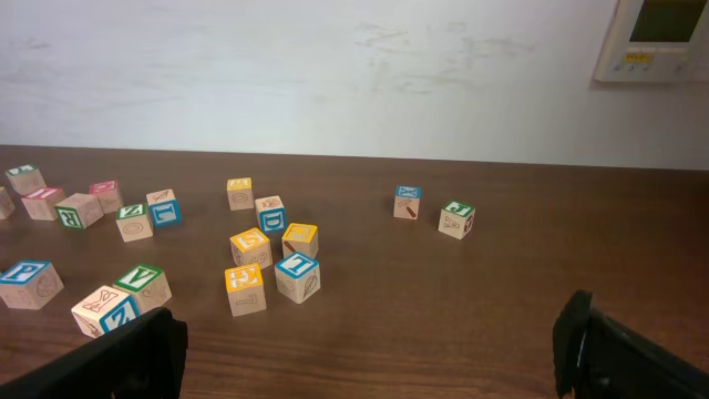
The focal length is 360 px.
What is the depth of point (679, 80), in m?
0.539
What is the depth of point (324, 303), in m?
0.330
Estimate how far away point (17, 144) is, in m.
0.657
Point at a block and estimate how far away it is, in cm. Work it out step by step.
Position in the image: (299, 267)
Edge pixels: (279, 291), (316, 262)
Apparent size = √((316 - 279)² + (291 - 262)²) = 47 px
Real size ≈ 4.4 cm
Distance = focal length · real size / apparent size = 360 · 4.4 / 47 = 33.7 cm
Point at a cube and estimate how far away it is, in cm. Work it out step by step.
Position in the image: (245, 282)
Edge pixels: (240, 267), (250, 313)
Apparent size = √((250 - 240)² + (313 - 267)²) = 47 px
Real size ≈ 4.1 cm
Distance = focal length · real size / apparent size = 360 · 4.1 / 47 = 31.4 cm
